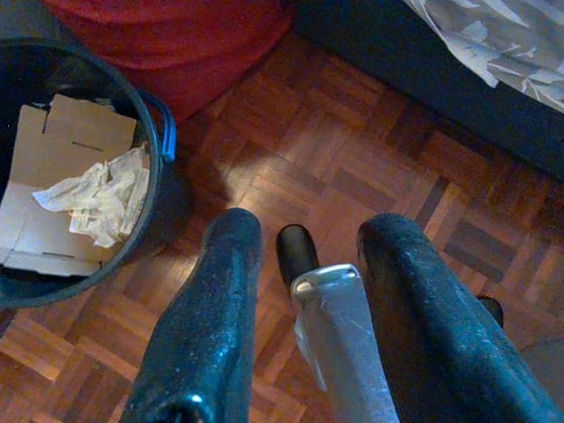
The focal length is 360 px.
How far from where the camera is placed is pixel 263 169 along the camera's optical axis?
676 mm

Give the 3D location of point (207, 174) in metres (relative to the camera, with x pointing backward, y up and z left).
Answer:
(-0.676, 0.069, 0.141)

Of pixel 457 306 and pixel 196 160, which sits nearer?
pixel 457 306

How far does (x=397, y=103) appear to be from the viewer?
26.84 inches

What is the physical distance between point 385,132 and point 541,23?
0.30m

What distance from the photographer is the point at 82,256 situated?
1.694 feet

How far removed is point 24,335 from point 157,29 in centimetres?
59.8

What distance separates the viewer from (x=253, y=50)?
0.63 m

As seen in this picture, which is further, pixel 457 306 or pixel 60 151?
pixel 60 151

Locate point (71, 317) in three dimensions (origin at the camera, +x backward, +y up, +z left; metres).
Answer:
(-0.660, -0.198, 0.391)

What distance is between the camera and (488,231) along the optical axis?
66.8 cm

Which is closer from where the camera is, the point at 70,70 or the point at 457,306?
the point at 457,306

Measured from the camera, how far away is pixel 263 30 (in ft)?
2.02

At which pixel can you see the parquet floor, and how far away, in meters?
(353,166), 0.674 meters

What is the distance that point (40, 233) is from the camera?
1.637ft

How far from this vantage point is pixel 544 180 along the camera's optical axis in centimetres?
67.4

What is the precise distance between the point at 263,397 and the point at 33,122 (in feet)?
1.88

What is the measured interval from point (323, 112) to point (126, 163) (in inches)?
14.50
